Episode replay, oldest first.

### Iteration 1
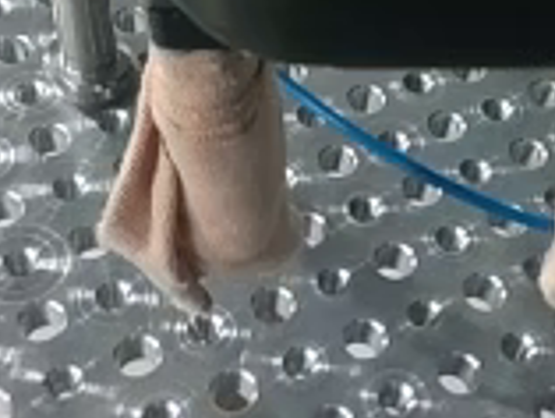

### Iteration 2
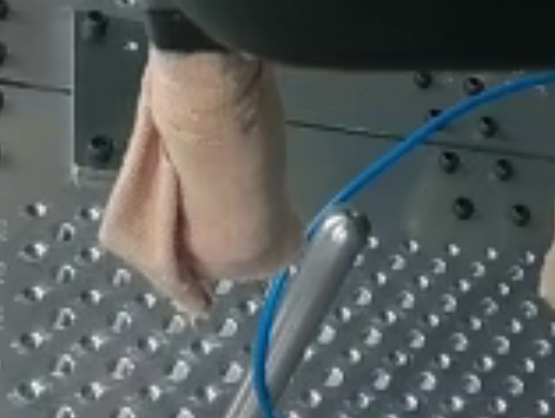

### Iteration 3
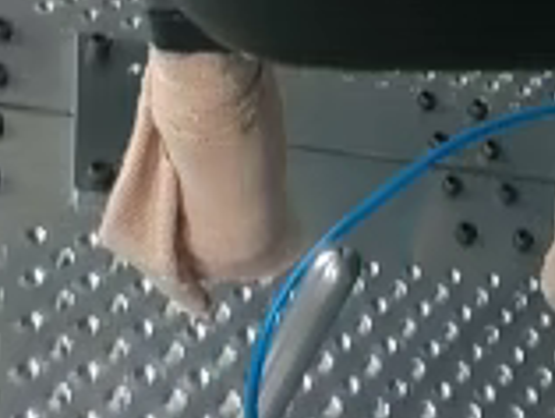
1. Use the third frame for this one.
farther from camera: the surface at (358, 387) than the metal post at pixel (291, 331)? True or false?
True
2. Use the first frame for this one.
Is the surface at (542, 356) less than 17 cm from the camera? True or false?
False
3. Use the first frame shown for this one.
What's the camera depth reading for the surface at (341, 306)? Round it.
Looks like 22 cm.
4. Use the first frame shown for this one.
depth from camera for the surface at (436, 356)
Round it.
Close to 22 cm.
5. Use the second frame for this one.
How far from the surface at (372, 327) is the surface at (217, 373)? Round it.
Roughly 7 cm.
